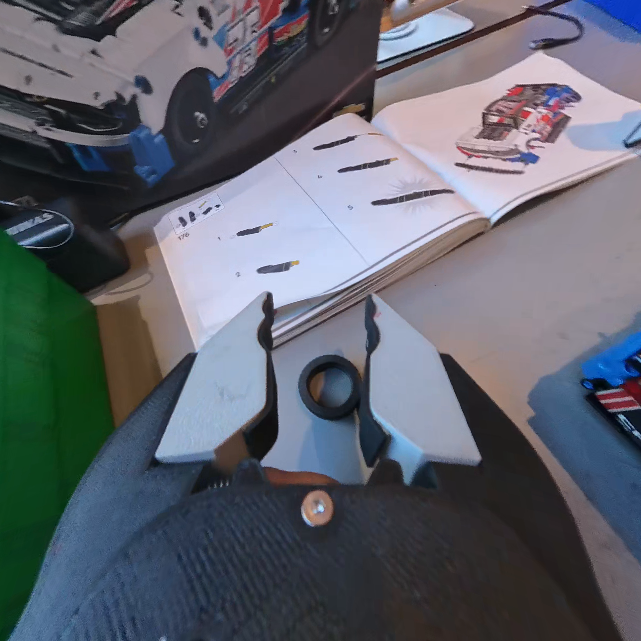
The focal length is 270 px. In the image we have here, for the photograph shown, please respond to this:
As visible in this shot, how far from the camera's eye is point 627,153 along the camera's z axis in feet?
0.865

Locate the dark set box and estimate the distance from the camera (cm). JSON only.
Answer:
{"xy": [173, 86], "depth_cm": 22.8}

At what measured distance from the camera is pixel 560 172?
24.7cm

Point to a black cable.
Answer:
[562,42]

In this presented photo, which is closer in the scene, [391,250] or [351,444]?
[351,444]

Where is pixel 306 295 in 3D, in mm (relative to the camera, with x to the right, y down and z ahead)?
(-10, -19, 204)

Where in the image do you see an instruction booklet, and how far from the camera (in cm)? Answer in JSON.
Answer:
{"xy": [277, 236], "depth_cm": 23.6}

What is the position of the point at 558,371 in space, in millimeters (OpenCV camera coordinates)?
(162, 34, 183)

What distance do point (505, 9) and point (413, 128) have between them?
38.5 centimetres

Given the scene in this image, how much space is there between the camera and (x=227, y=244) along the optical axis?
245 mm

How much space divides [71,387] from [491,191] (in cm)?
34.7

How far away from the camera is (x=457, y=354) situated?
0.639ft

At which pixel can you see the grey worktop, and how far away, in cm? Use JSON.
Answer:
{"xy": [520, 277], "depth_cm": 21.8}

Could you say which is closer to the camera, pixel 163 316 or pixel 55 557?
pixel 55 557

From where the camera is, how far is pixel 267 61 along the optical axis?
24.3 cm

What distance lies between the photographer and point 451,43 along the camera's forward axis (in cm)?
40.4

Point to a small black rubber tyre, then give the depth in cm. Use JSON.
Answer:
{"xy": [329, 391], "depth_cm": 19.1}

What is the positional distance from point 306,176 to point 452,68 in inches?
12.16

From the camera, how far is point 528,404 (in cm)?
17.5

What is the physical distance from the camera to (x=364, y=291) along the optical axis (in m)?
0.216

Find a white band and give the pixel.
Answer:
(59, 239)

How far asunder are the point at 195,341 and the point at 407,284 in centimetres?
18.1

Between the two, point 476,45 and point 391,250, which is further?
point 476,45
